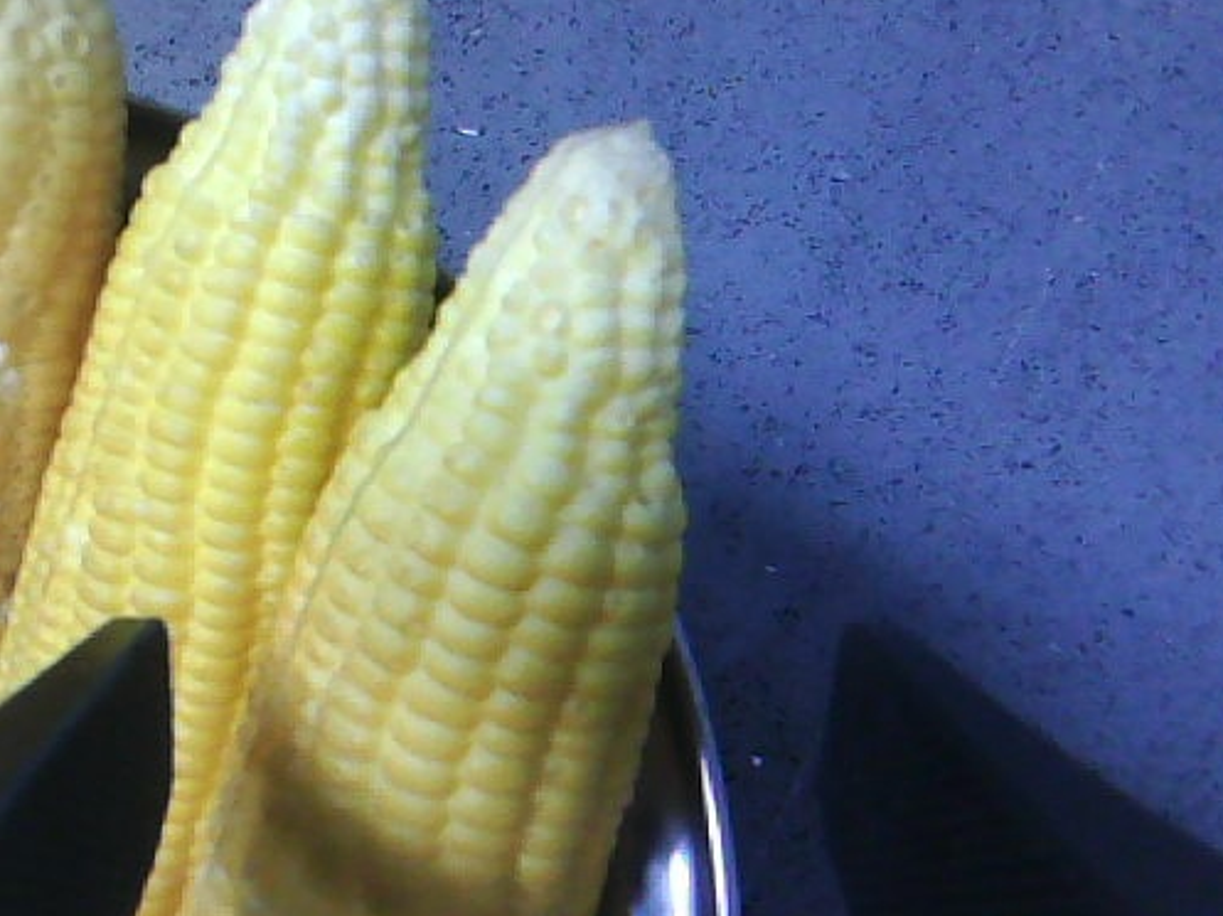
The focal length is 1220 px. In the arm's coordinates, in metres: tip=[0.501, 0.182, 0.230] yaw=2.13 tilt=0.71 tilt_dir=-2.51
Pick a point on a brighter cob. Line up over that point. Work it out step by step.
Brighter cob: at (451, 693)
Where the gripper would land: (514, 711)
Error right in the image ≈ -0.006 m
Error up in the image ≈ 0.002 m
Image right, in the arm's axes = (cos(yaw), sin(yaw)) = (cos(2.13), sin(2.13)) = (-0.531, 0.848)
Image up, in the arm's axes = (-sin(yaw), cos(yaw)) = (-0.848, -0.531)
Move = error right · image right + error up · image up = -0.006 · (-0.531, 0.848) + 0.002 · (-0.848, -0.531) = (0.001, -0.006) m
Target = tip + move = (0.501, 0.182) + (0.001, -0.006) = (0.502, 0.176) m
Distance to move = √(0.001² + (-0.006)²) = 0.006 m
Lined up to begin with (within 0.02 m)? 0.006 < 0.02, so yes
